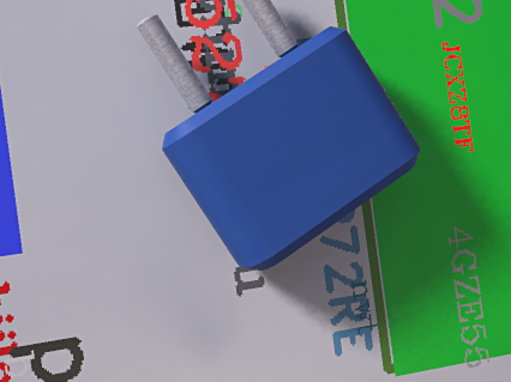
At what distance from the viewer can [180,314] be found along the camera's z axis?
0.14 meters

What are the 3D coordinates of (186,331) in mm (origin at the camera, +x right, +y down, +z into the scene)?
(-13, 27, 135)

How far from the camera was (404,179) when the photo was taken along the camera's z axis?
14.4 cm

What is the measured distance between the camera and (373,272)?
14.3cm

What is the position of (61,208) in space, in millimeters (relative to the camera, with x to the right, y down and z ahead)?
(-36, 3, 129)

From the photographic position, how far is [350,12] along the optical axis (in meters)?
0.14

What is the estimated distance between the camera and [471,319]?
148 millimetres

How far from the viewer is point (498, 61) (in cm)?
14.8

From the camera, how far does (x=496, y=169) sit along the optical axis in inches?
5.85

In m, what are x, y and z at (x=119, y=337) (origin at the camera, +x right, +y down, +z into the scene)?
(-0.025, 0.027, 0.132)

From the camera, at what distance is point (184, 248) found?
5.30 inches

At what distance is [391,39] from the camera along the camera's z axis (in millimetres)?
143
